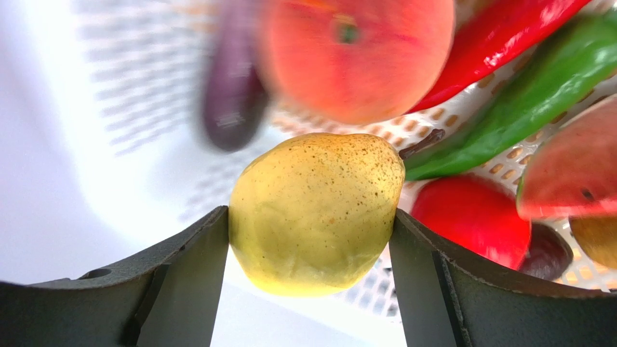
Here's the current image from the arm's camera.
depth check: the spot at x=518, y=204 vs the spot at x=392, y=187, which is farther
spot at x=518, y=204
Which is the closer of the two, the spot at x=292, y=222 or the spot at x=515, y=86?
spot at x=292, y=222
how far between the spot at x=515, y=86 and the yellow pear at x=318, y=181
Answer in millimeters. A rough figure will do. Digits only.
124
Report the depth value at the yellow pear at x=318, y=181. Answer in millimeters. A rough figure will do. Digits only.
117
